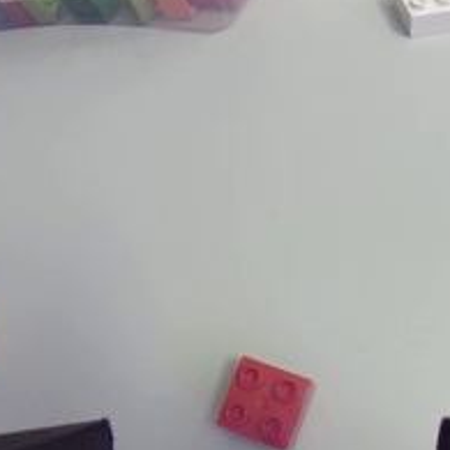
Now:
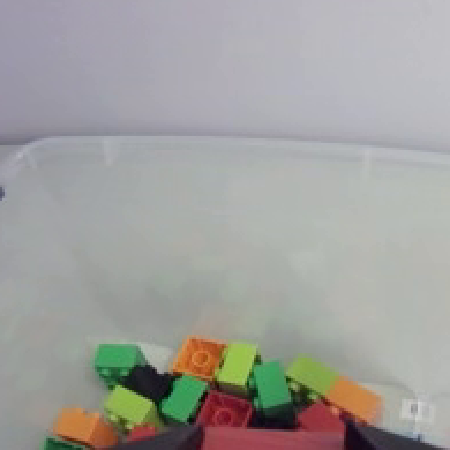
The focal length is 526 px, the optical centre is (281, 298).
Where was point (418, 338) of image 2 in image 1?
out of view
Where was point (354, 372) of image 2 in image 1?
out of view
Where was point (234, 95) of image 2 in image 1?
out of view
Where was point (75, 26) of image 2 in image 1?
out of view
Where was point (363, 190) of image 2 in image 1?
out of view
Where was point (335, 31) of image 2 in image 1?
out of view
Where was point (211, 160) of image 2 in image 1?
out of view
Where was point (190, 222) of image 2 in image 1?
out of view
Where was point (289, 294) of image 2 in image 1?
out of view
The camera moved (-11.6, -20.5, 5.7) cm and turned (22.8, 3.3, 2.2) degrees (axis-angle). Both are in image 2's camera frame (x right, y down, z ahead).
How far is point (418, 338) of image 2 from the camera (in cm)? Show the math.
Match in image 1: out of view, so can't triangulate
Depth by eye ~ 30.9 cm
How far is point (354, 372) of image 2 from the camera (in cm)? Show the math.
Match in image 1: out of view, so can't triangulate
Depth by eye ~ 35.2 cm
